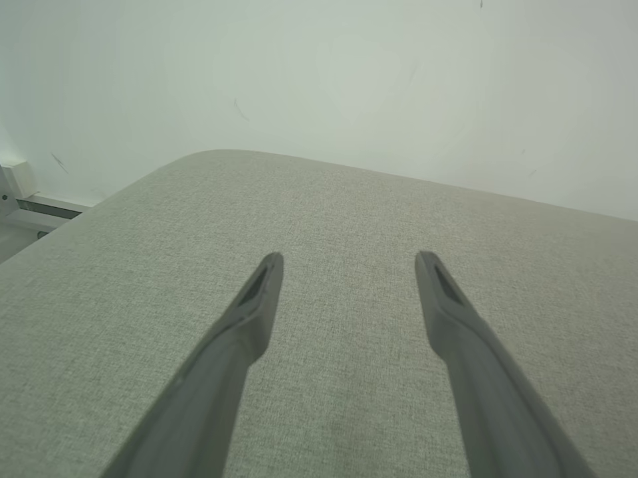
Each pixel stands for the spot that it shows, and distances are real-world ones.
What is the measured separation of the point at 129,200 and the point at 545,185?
2.253 feet

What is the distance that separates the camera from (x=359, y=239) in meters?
0.298

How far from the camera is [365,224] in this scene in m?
0.321

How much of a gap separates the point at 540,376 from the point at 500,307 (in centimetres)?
5.7

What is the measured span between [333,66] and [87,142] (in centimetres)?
56.7

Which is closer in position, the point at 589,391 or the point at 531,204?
the point at 589,391

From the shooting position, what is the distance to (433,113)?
571 millimetres

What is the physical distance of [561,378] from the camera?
0.625ft

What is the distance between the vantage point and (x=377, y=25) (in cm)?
52.4

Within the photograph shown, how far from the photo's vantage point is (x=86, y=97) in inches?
26.99

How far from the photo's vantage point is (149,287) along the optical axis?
0.807 ft

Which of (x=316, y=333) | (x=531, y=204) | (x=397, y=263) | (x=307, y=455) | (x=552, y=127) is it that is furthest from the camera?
(x=552, y=127)

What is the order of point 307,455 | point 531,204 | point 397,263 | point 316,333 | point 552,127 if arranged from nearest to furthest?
point 307,455 < point 316,333 < point 397,263 < point 531,204 < point 552,127

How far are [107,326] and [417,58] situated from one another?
570 mm

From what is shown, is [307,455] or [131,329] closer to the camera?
[307,455]

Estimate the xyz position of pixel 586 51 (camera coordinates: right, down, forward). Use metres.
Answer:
(0.427, -0.303, 0.475)

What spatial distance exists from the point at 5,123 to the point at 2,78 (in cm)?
10.5

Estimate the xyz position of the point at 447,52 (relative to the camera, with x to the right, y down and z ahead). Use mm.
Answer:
(212, -310, 520)

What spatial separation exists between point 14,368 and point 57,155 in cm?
76.6

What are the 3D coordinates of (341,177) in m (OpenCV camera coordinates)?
(0.031, -0.082, 0.430)

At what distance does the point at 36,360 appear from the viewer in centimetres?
19.5

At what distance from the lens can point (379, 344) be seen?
8.22 inches

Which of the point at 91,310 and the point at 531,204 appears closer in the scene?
the point at 91,310
